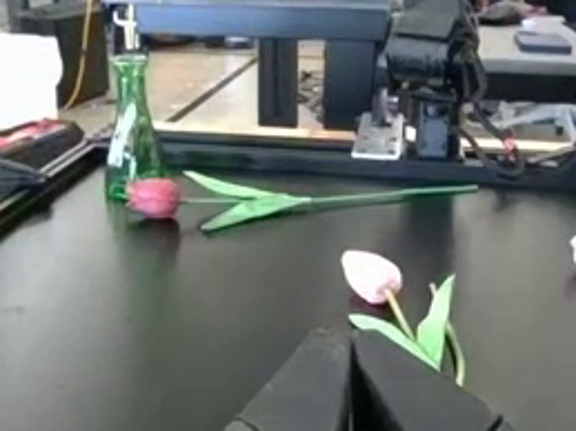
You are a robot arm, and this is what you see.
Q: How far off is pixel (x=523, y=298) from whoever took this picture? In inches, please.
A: It's about 19.9 in away.
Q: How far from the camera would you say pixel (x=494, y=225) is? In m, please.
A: Maybe 0.623 m.
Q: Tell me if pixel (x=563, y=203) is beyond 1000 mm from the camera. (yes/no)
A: No
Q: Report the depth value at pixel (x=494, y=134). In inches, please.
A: I'd say 29.3 in.
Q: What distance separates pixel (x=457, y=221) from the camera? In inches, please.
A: Approximately 24.9 in.
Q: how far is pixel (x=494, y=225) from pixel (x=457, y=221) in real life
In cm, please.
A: Best guess: 3.2 cm.
